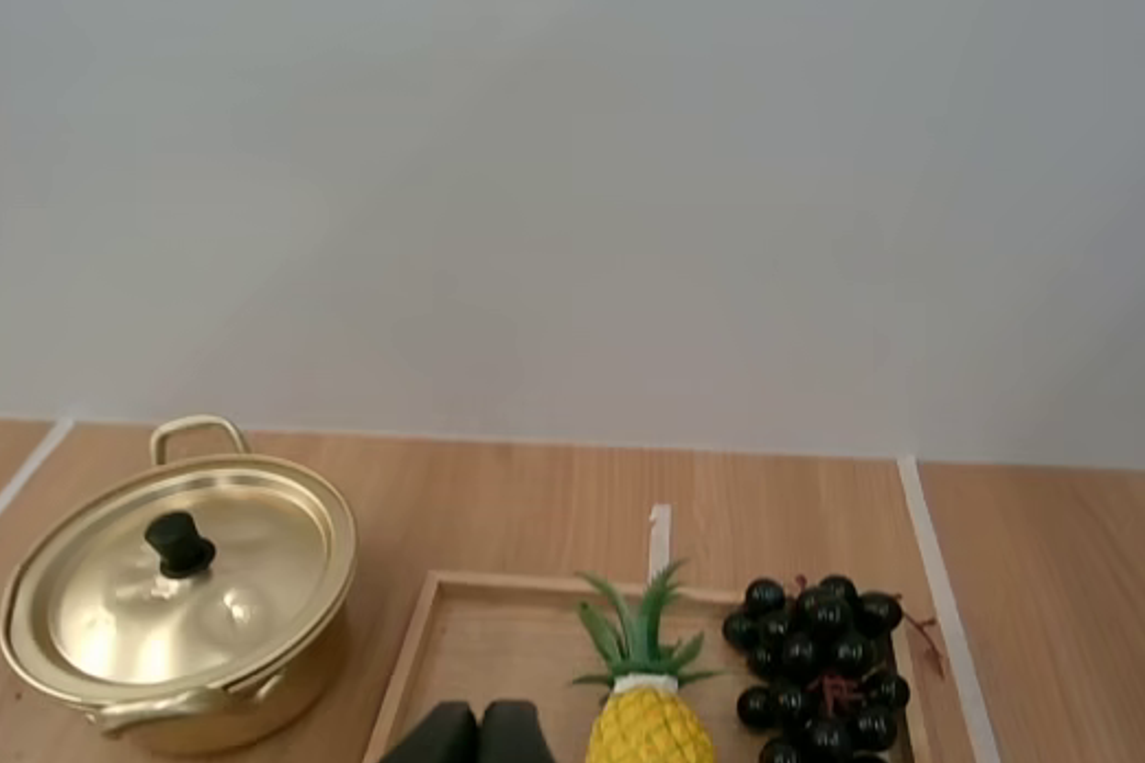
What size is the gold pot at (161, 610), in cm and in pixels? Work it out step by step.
True size ≈ 16.5 cm
Opposite edges: (73, 514), (327, 679)
Size in the image = √((327 - 73)² + (679 - 514)²) = 303 px
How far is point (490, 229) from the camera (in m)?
0.50
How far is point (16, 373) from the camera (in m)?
0.61
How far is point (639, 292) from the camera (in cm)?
51.5
